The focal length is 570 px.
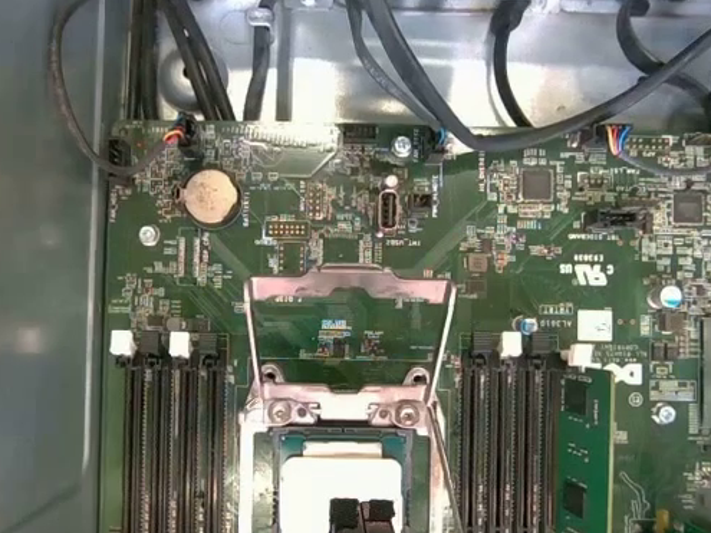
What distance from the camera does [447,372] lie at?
21.2 centimetres

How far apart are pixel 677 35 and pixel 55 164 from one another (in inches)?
9.64

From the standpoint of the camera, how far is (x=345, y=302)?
0.21m

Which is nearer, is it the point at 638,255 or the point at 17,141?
the point at 17,141

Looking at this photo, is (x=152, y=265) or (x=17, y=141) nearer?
(x=17, y=141)

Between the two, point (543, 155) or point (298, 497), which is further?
point (543, 155)

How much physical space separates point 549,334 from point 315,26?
0.15 meters

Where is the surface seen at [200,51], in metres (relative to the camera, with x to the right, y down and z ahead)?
(-0.061, -0.085, 0.227)

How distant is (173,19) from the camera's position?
8.96 inches

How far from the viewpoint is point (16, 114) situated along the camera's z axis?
0.16 meters

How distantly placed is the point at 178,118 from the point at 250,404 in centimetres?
10.4

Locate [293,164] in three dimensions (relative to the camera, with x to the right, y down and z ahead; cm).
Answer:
(-2.4, -3.8, 21.8)

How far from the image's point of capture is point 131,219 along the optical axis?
0.698 feet

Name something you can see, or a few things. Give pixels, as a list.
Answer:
- cpu cover [349,286]

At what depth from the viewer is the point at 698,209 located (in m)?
0.22

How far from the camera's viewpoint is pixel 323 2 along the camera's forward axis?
23.6 centimetres

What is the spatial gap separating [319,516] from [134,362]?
8.6cm

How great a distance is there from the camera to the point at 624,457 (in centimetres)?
21.3
